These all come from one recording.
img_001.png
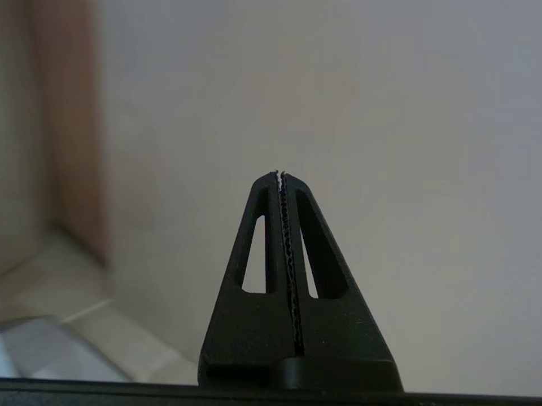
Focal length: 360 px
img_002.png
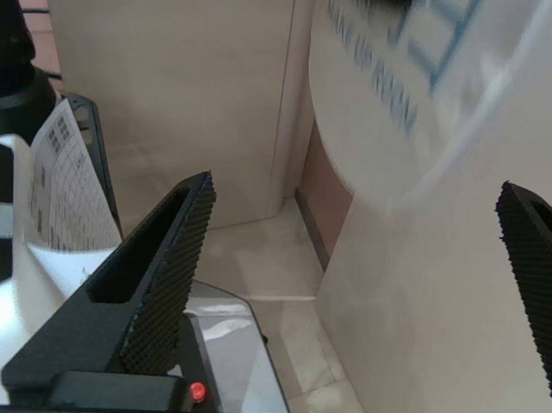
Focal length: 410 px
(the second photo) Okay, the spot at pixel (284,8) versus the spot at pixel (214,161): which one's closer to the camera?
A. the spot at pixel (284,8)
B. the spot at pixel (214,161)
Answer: A
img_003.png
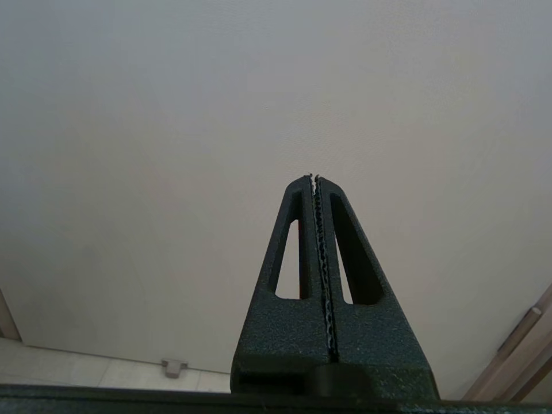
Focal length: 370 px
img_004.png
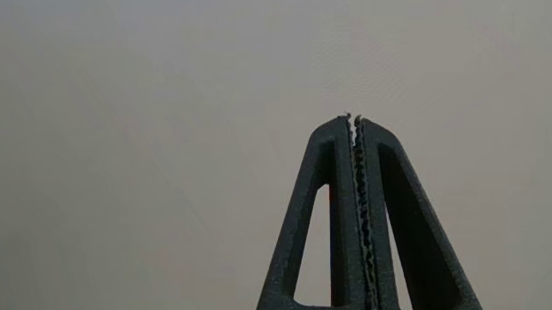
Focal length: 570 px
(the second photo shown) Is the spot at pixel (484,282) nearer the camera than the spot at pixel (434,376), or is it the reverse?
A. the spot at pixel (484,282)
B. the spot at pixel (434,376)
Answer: A
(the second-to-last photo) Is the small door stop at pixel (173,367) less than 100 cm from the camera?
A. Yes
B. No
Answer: A
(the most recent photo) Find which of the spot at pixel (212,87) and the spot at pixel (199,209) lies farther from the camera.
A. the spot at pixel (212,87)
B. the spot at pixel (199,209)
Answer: B
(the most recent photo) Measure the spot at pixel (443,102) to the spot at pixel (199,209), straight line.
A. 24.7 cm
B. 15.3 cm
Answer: A
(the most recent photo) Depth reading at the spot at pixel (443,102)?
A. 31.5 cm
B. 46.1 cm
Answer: B
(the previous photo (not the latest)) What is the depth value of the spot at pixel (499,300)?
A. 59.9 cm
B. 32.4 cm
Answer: A
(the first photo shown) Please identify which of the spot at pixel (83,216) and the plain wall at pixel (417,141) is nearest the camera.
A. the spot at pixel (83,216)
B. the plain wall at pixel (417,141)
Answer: B
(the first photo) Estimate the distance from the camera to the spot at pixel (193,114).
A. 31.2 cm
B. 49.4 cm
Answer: B
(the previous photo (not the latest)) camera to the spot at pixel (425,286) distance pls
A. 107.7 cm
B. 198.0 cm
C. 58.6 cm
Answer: C
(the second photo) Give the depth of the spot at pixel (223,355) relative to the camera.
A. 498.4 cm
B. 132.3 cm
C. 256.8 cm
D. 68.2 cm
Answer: D
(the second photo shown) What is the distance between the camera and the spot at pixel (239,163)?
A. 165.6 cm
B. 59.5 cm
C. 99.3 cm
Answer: C
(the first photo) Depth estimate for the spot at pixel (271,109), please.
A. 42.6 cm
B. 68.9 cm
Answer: A
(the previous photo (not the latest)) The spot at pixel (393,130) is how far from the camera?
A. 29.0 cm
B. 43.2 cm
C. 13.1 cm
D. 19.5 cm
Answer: B
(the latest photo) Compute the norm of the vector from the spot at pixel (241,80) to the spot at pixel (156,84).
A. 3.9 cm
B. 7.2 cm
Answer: B
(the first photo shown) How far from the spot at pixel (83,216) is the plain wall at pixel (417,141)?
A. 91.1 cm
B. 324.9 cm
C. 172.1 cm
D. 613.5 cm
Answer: A
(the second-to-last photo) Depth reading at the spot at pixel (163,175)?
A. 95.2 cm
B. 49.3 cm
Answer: B
